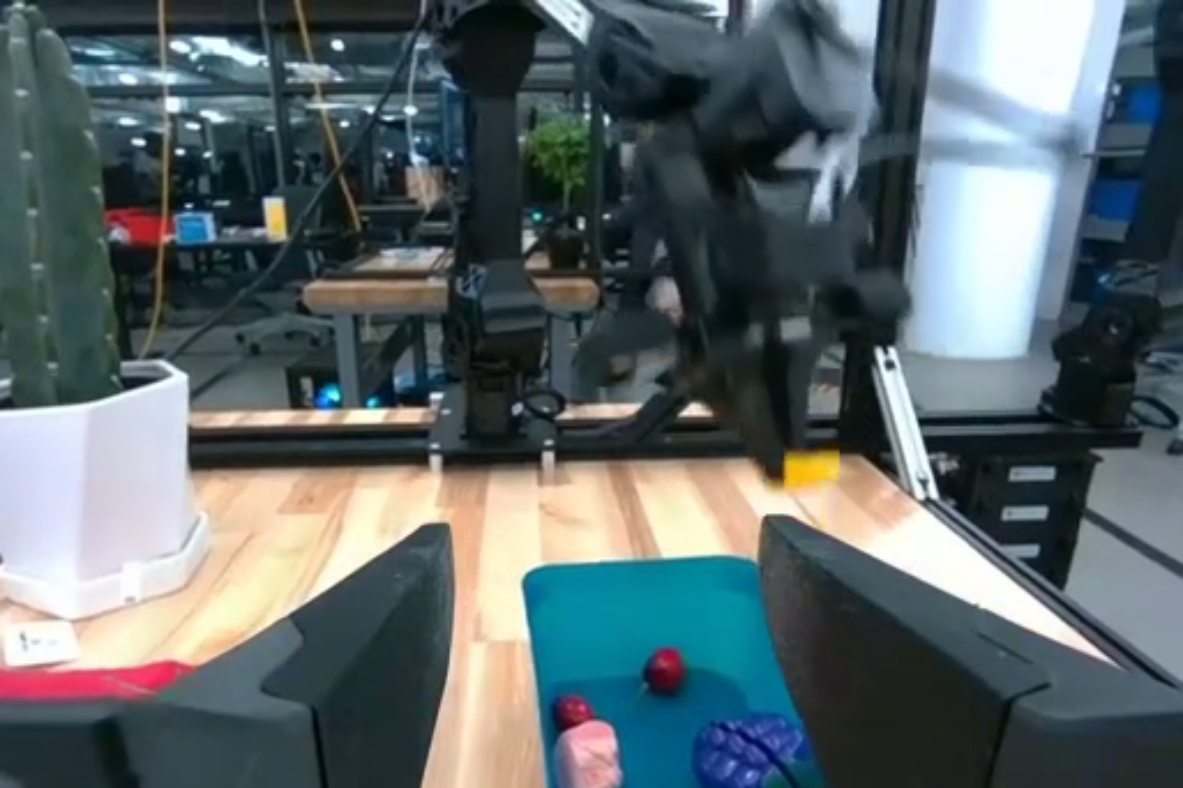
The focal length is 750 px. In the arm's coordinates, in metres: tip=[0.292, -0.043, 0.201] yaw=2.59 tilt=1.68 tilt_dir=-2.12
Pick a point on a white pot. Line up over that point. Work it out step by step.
White pot: at (77, 468)
Where the gripper would land: below the picture
Offset right in the picture: about -0.291 m
Offset up in the picture: about 0.327 m
Picture right, in the arm's axes = (cos(yaw), sin(yaw)) = (cos(2.59), sin(2.59)) = (-0.852, 0.524)
Picture up, in the arm's axes = (-sin(yaw), cos(yaw)) = (-0.524, -0.852)
Move = offset right * picture right + offset up * picture up = -0.291 * (-0.852, 0.524) + 0.327 * (-0.524, -0.852) = (0.077, -0.431) m
New position = tip + move = (0.292, -0.043) + (0.077, -0.431) = (0.369, -0.474) m
Length of the move = sqrt(0.077^2 + (-0.431)^2) = 0.438 m
Lined up to begin with (within 0.02 m)? 0.438 >= 0.02, so no
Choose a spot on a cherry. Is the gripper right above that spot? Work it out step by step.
Cherry: at (568, 710)
Where the gripper would land: below the picture
Offset right in the picture: about 0.006 m
Offset up in the picture: about 0.219 m
Picture right, in the arm's axes = (cos(yaw), sin(yaw)) = (cos(2.59), sin(2.59)) = (-0.852, 0.524)
Picture up, in the arm's axes = (-sin(yaw), cos(yaw)) = (-0.524, -0.852)
Move = offset right * picture right + offset up * picture up = 0.006 * (-0.852, 0.524) + 0.219 * (-0.524, -0.852) = (-0.120, -0.183) m
New position = tip + move = (0.292, -0.043) + (-0.120, -0.183) = (0.172, -0.226) m
Length of the move = sqrt((-0.120)^2 + (-0.183)^2) = 0.219 m
Lined up (within 0.02 m)? 0.219 >= 0.02, so no
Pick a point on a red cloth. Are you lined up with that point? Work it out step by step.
Red cloth: at (61, 680)
Where the gripper would land: below the picture
Offset right in the picture: about -0.274 m
Offset up in the picture: about 0.261 m
Picture right, in the arm's axes = (cos(yaw), sin(yaw)) = (cos(2.59), sin(2.59)) = (-0.852, 0.524)
Picture up, in the arm's axes = (-sin(yaw), cos(yaw)) = (-0.524, -0.852)
Move = offset right * picture right + offset up * picture up = -0.274 * (-0.852, 0.524) + 0.261 * (-0.524, -0.852) = (0.097, -0.366) m
New position = tip + move = (0.292, -0.043) + (0.097, -0.366) = (0.389, -0.409) m
Length of the move = sqrt(0.097^2 + (-0.366)^2) = 0.379 m
Lined up (within 0.02 m)? 0.379 >= 0.02, so no
